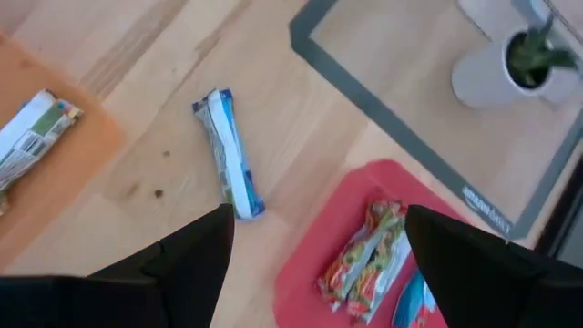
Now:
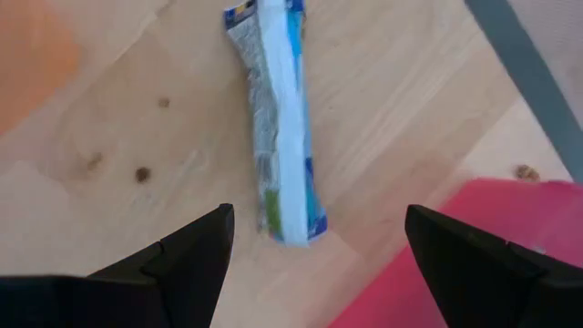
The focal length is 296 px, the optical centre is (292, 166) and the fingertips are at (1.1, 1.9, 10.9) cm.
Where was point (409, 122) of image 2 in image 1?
[305, 143]
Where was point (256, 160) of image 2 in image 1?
[219, 176]
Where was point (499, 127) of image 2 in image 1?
[362, 138]
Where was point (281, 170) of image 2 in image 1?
[230, 177]
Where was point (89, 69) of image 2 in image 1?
[127, 142]
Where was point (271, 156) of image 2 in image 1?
[225, 172]
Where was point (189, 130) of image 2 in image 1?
[182, 166]
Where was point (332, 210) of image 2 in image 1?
[268, 198]
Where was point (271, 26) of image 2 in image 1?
[215, 108]
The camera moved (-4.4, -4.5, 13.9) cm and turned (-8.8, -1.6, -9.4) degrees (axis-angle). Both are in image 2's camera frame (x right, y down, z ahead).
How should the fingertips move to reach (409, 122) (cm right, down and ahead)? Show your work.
Same point in image 1: (305, 143)
Lens distortion: small
With the camera's turn undone = (305, 143) rotated by (8.8, 1.6, 9.4) degrees = (321, 100)
Parallax in x = 321 - 409 = -88 px
Pixels from centre = 321 - 292 = 29 px
Depth = (focal length · move right - pixels from centre · move ahead) / parallax = (296 · (-4.4) - 29 · 13.9) / (-88) = (-1302.4 - 403.1) / (-88) = -1705.5 / (-88) = 19.4 cm
Right of the camera = (x - centre x) · depth / focal length = (409 - 292) · 19.4 / 296 = 7.7 cm
Down from the camera = (y - centre y) · depth / focal length = (122 - 166) · 19.4 / 296 = -2.9 cm
From the fingertips = (right, down, depth) - fingertips = (7.7, -2.9, 19.4) - (1.1, 1.9, 10.9) = (6.6, -4.8, 8.5) cm
Between the fingers? no
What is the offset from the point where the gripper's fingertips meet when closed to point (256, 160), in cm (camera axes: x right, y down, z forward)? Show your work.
Same point in image 1: (219, 176)
Lens distortion: small
With the camera's turn undone = (219, 176) rotated by (8.8, 1.6, 9.4) degrees = (230, 119)
Parallax in y = 119 - 160 = -41 px
Pixels from centre = 119 - 166 = -47 px
Depth = (focal length · move down - pixels from centre · move ahead) / parallax = (296 · (-4.5) - (-47) · 13.9) / (-41) = (-1332 - (-653.3)) / (-41) = -678.7 / (-41) = 16.6 cm
Right of the camera = (x - centre x) · depth / focal length = (256 - 292) · 16.6 / 296 = -2.0 cm
Down from the camera = (y - centre y) · depth / focal length = (160 - 166) · 16.6 / 296 = -0.3 cm
From the fingertips = (right, down, depth) - fingertips = (-2.0, -0.3, 16.6) - (1.1, 1.9, 10.9) = (-3.1, -2.2, 5.7) cm
Between the fingers? no
